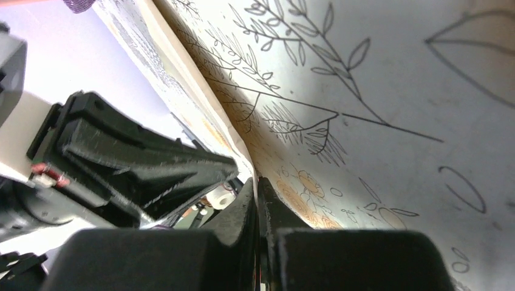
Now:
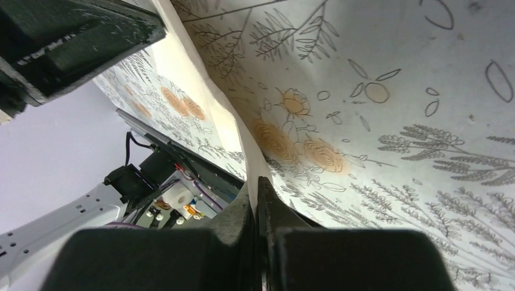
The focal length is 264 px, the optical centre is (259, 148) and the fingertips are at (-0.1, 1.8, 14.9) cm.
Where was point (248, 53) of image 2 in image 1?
[262, 126]
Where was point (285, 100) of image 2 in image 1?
[300, 177]
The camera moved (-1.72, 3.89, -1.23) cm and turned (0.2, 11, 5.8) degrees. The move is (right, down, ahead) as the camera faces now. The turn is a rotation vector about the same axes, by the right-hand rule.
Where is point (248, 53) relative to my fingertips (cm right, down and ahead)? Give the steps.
Match in image 1: (262, 126)
Lens distortion: small
Corrected for the turn = (262, 126) rotated by (-0.2, -11, -5.8) degrees = (209, 129)
Disparity in y = 129 - 53 = 76 px
Pixels from centre = 129 - 148 = -19 px
Depth = (focal length × move down - pixels from centre × move ahead) / disparity = (264 × 3.89 - (-19) × (-1.23)) / 76 = (1026.96 - 23.37) / 76 = 1003.59 / 76 = 13.2 cm
Right of the camera = (x - centre x) × depth / focal length = (248 - 259) × 13.2 / 264 = -0.5 cm
Down from the camera = (y - centre y) × depth / focal length = (53 - 148) × 13.2 / 264 = -4.8 cm
From the fingertips = (right, down, depth) - fingertips = (-0.5, -4.8, 13.2) - (-0.1, 1.8, 14.9) = (-0.4, -6.6, -1.7) cm
Between the fingers? no
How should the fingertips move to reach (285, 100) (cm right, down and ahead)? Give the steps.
Match in image 1: (300, 177)
Lens distortion: small
Corrected for the turn = (300, 177) rotated by (-0.2, -11, -5.8) degrees = (252, 176)
Disparity in y = 176 - 100 = 76 px
Pixels from centre = 176 - 148 = 28 px
Depth = (focal length × move down - pixels from centre × move ahead) / disparity = (264 × 3.89 - 28 × (-1.23)) / 76 = (1026.96 - (-34.44)) / 76 = 1061.4 / 76 = 14.0 cm
Right of the camera = (x - centre x) × depth / focal length = (285 - 259) × 14.0 / 264 = 1.4 cm
Down from the camera = (y - centre y) × depth / focal length = (100 - 148) × 14.0 / 264 = -2.5 cm
From the fingertips = (right, down, depth) - fingertips = (1.4, -2.5, 14.0) - (-0.1, 1.8, 14.9) = (1.5, -4.3, -0.9) cm
Between the fingers? no
